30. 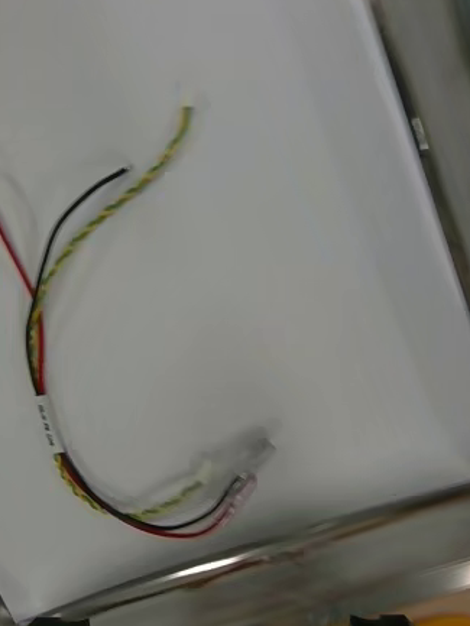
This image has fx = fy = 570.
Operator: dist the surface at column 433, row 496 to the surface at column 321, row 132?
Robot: About 13.3 centimeters, straight-line.
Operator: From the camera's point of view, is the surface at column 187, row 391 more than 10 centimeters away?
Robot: Yes
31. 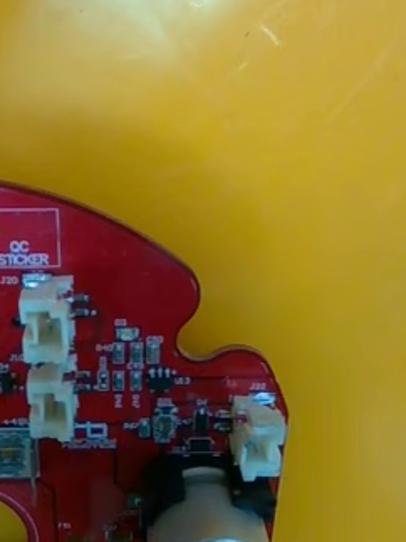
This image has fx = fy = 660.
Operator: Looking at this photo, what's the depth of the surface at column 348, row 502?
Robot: Looks like 10.4 centimeters.
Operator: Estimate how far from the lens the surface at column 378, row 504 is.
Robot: Looks like 10.5 centimeters.
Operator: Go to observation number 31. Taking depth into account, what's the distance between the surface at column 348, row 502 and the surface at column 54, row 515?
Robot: Estimated: 4.6 centimeters.
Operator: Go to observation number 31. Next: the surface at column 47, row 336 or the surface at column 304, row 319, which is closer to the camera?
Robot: The surface at column 47, row 336 is closer to the camera.
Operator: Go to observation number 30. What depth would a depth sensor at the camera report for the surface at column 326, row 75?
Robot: It's about 17.8 centimeters away.
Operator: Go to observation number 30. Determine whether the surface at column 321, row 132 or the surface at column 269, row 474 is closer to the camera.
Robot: It's the surface at column 321, row 132.
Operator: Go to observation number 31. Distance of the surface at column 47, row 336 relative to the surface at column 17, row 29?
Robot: Just about 4.0 centimeters.
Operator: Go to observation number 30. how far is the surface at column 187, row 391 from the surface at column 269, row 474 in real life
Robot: Close to 4.4 centimeters.
